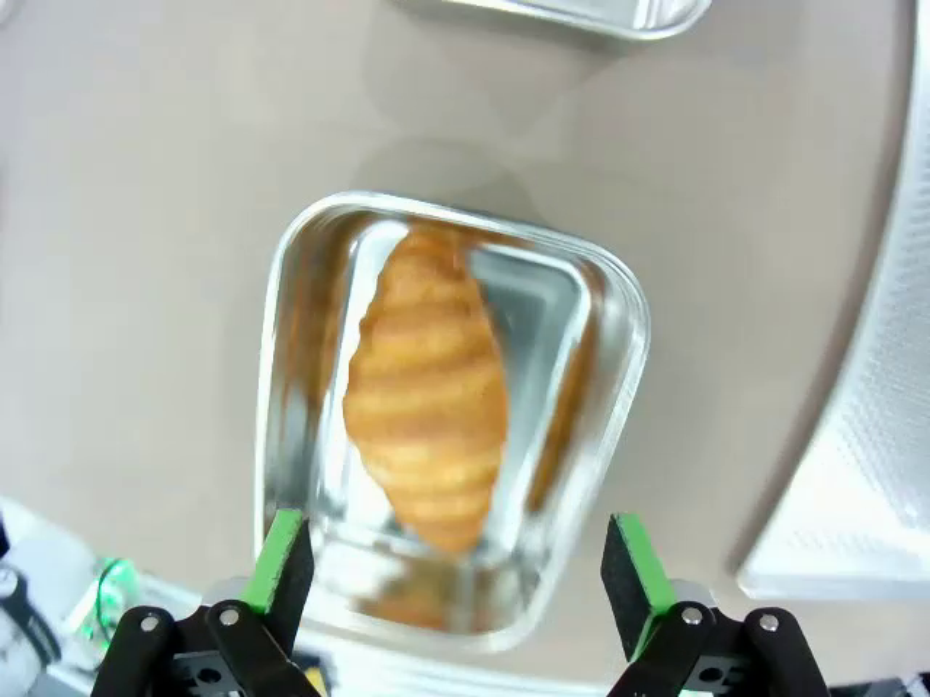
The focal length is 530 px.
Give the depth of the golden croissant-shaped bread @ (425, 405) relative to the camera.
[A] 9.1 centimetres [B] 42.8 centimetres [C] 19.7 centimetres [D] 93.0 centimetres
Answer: C
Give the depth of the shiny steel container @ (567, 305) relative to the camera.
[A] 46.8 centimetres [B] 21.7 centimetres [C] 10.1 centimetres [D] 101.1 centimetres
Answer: B
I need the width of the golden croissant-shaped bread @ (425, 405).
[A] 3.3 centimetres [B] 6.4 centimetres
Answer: B
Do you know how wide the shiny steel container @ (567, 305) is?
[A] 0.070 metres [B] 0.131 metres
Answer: B
